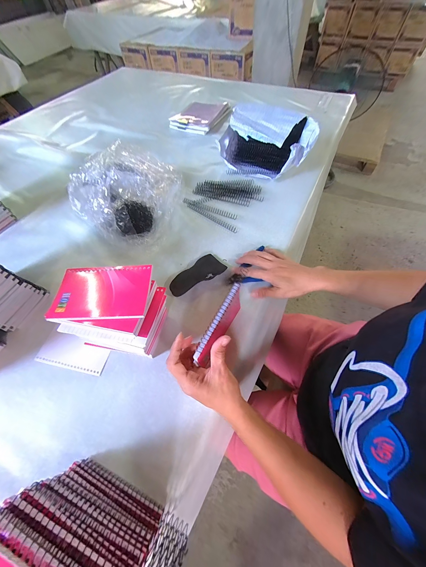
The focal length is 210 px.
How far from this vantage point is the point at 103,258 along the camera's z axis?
47.2 cm

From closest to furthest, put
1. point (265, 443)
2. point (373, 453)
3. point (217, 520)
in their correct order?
point (373, 453) < point (265, 443) < point (217, 520)

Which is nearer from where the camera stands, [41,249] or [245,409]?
[245,409]

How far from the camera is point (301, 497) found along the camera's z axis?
0.250 metres

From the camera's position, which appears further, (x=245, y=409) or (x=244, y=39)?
(x=244, y=39)

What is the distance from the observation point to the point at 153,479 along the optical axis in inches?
11.01

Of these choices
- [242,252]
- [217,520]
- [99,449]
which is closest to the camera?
[99,449]

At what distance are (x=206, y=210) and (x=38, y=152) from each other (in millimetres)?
654

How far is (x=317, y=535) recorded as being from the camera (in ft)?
0.794

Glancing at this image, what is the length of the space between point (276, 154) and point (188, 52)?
155.6 centimetres

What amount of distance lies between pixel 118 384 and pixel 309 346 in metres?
0.400

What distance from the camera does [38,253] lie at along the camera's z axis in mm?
496

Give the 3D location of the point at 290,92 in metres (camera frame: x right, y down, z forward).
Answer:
(0.319, -0.782, 0.860)

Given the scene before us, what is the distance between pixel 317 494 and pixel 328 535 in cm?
3.4

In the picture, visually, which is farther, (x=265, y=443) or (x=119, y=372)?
(x=119, y=372)

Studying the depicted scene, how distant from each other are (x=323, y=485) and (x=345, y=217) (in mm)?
1711

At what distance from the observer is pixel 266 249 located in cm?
46.1

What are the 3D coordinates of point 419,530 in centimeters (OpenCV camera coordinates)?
(15.8, 19.0, 16.1)

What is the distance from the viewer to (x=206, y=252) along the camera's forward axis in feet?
1.551

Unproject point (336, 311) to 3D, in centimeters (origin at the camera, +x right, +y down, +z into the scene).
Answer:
(35.1, 8.1, 59.8)

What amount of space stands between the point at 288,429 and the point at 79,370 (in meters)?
0.401

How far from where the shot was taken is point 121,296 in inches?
11.38

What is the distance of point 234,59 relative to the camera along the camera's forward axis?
1404 mm
